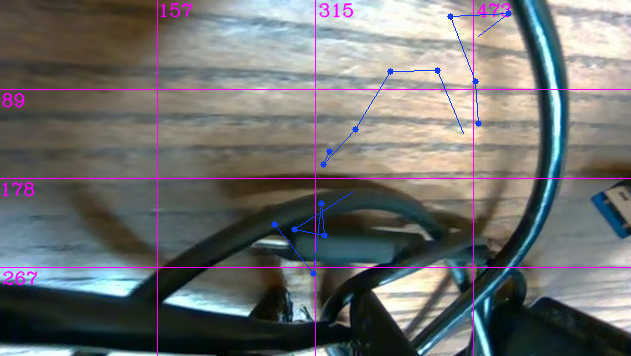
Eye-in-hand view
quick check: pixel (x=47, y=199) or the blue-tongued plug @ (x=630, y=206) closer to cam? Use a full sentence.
Of the two, pixel (x=47, y=199) and the blue-tongued plug @ (x=630, y=206), the one nearest the camera is pixel (x=47, y=199).
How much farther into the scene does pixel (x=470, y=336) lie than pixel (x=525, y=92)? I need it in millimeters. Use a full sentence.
From the viewpoint, pixel (x=470, y=336) is farther than pixel (x=525, y=92) by approximately 56 mm.
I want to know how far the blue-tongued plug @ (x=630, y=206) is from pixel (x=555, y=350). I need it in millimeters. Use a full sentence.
The actual distance between the blue-tongued plug @ (x=630, y=206) and pixel (x=555, y=350) is close to 45 mm.
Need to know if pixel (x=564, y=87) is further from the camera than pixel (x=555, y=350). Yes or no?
No
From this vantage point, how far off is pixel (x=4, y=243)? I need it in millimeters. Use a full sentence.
The estimated depth of pixel (x=4, y=243) from the camera is 66 mm.
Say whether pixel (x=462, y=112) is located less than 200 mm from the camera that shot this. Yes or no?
Yes
